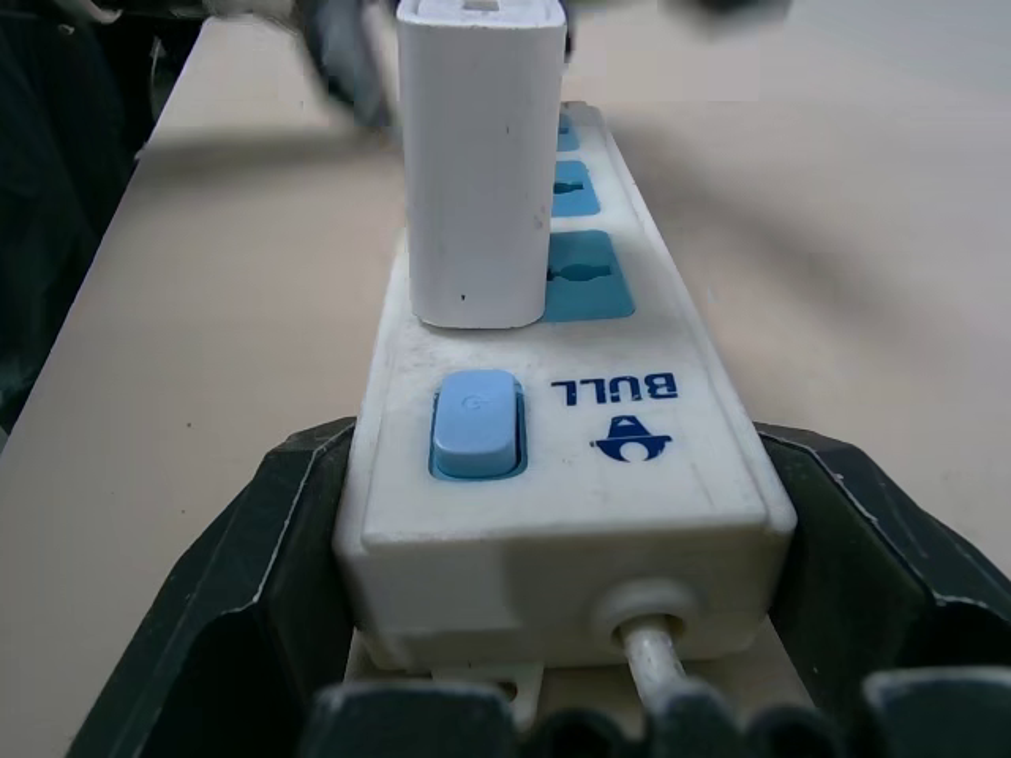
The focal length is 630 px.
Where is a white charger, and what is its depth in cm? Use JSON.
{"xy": [479, 166], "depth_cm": 8.4}
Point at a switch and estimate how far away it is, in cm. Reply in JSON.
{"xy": [476, 424], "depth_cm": 7.8}
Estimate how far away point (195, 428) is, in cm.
13.3
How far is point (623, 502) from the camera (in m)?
0.07
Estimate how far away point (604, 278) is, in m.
0.11
